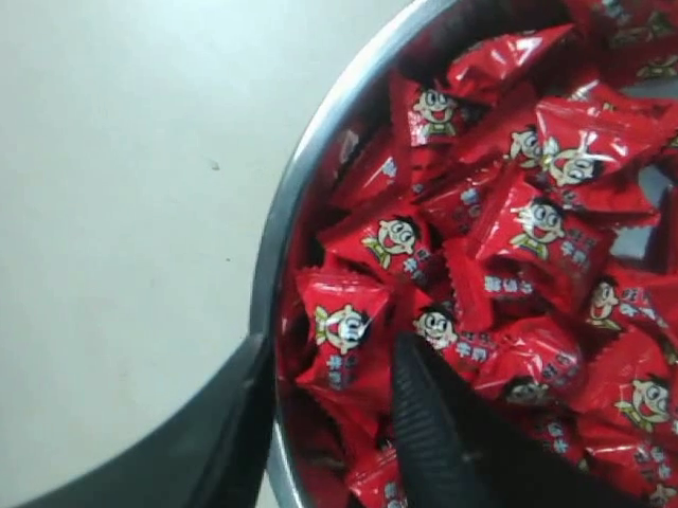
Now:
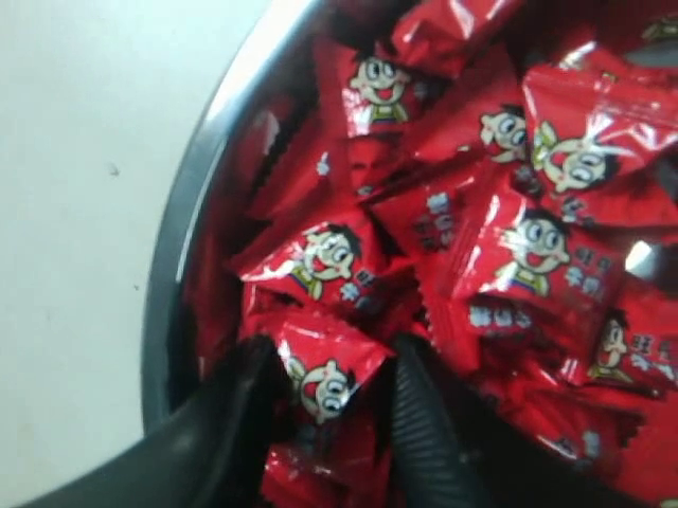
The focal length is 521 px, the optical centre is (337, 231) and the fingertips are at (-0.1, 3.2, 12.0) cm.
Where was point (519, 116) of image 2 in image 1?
[537, 133]
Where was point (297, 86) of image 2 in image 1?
[375, 107]
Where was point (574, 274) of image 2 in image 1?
[567, 247]
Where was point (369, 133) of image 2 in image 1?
[426, 143]
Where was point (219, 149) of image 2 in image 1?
[317, 152]
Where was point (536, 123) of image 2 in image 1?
[545, 137]
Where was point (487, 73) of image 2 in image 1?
[517, 102]
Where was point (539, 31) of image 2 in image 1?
[557, 72]
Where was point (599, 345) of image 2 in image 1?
[591, 302]
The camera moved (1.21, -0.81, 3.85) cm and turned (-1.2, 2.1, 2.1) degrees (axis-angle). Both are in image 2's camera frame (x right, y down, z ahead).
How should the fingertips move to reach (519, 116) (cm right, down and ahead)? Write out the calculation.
Same point in image 1: (537, 133)
Lens distortion: small
With the camera's turn undone = (537, 133) rotated by (1.2, -2.1, -2.1) degrees = (512, 116)
Parallax in x = 512 − 519 = -7 px, too small to triangulate
Depth by eye ≈ 10.6 cm
Right of the camera = (x − centre x) × depth ÷ focal length = (519 − 337) × 10.6 ÷ 521 = 3.7 cm
Down from the camera = (y − centre y) × depth ÷ focal length = (116 − 231) × 10.6 ÷ 521 = -2.3 cm
From the fingertips = (right, down, depth) − fingertips = (3.7, -2.3, 10.6) − (-0.1, 3.2, 12.0) = (3.8, -5.5, -1.4) cm
Between the fingers? no
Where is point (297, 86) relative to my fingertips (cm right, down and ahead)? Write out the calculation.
Same point in image 1: (375, 107)
Lens distortion: small
With the camera's turn undone = (375, 107) rotated by (1.2, -2.1, -2.1) degrees = (351, 95)
Parallax in x = 351 − 297 = 54 px
Pixels from centre = 351 − 337 = 14 px
Depth = (focal length × move right − pixels from centre × move ahead) ÷ parallax = (521 × 1.21 − 14 × 3.85) ÷ 54 = (630.41 − 53.9) ÷ 54 = 576.51 ÷ 54 = 10.7 cm
Right of the camera = (x − centre x) × depth ÷ focal length = (297 − 337) × 10.7 ÷ 521 = -0.8 cm
Down from the camera = (y − centre y) × depth ÷ focal length = (86 − 231) × 10.7 ÷ 521 = -3.0 cm
From the fingertips = (right, down, depth) − fingertips = (-0.8, -3.0, 10.7) − (-0.1, 3.2, 12.0) = (-0.7, -6.2, -1.3) cm
Between the fingers? no
